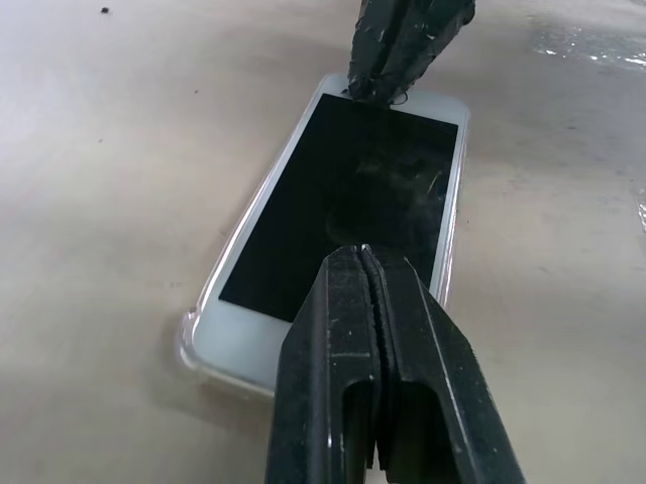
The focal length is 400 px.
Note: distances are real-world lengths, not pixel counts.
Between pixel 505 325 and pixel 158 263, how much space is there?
0.094 meters

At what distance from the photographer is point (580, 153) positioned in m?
0.147

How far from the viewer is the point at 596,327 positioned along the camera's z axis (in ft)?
0.349

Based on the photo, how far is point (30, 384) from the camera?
0.088 metres

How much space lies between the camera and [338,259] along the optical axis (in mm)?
86

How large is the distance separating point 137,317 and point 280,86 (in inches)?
4.05

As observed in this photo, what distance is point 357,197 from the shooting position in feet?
0.405

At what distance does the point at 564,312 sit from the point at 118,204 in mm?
132

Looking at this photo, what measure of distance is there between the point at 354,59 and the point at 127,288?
0.341 feet

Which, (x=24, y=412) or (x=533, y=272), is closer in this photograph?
(x=24, y=412)

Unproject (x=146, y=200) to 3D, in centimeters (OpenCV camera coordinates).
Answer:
(-5.3, -1.3, 12.0)

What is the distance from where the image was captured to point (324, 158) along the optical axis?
13.2cm

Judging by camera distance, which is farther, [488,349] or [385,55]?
[385,55]

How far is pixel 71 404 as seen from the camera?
0.086m

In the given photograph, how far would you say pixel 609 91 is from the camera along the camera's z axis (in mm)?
172

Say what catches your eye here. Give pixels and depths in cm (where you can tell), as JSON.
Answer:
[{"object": "flat white smartphone", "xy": [344, 217], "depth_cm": 11.9}, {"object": "thin clear plastic phone case", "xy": [192, 337]}]

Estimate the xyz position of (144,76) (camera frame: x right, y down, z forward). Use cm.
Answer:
(-7.1, -6.7, 15.7)

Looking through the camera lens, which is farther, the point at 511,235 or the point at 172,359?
the point at 511,235
